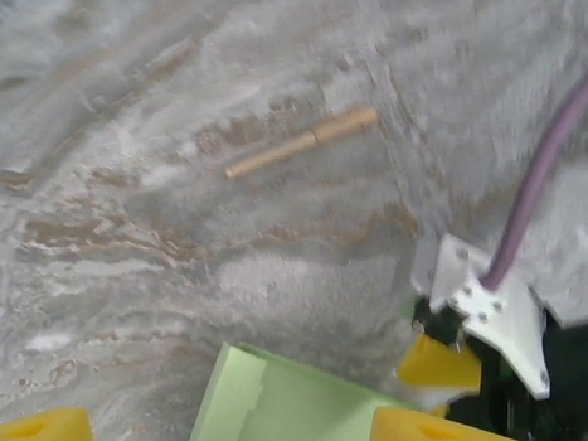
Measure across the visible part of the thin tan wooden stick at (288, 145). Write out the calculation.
Actual size ≈ 14.2 cm
Endpoints: (225, 171), (376, 111)
Size in pixels = √((376 − 225)² + (171 − 111)²) = 162 px
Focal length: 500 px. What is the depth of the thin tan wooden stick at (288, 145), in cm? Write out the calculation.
Depth = focal length × actual size ÷ size in pixels = 500 × 14.2 ÷ 162 = 43.8 cm
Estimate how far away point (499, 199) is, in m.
0.408
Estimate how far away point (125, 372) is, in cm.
36.7
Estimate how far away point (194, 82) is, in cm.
42.9
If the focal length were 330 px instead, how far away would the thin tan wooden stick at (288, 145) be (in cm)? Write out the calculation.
Depth = focal length × actual size ÷ size in pixels = 330 × 14.2 ÷ 162 = 28.9 cm
